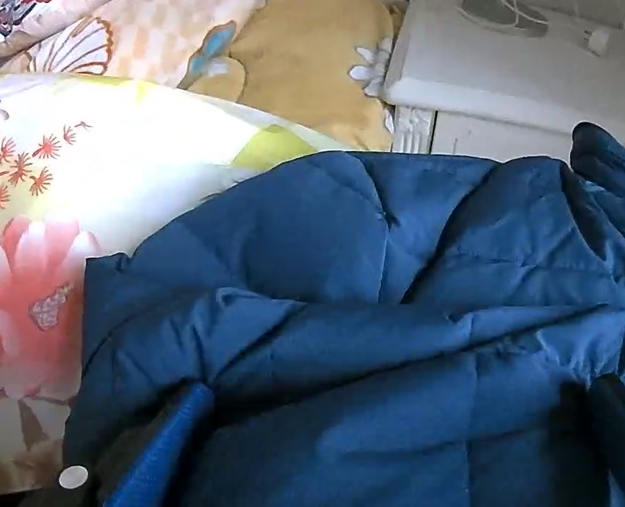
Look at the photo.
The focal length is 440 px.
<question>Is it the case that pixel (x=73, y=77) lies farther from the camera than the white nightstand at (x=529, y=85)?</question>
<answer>No.</answer>
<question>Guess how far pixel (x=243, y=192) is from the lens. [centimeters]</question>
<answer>15.5 cm.</answer>
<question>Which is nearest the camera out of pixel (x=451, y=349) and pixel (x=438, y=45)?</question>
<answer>Pixel (x=451, y=349).</answer>
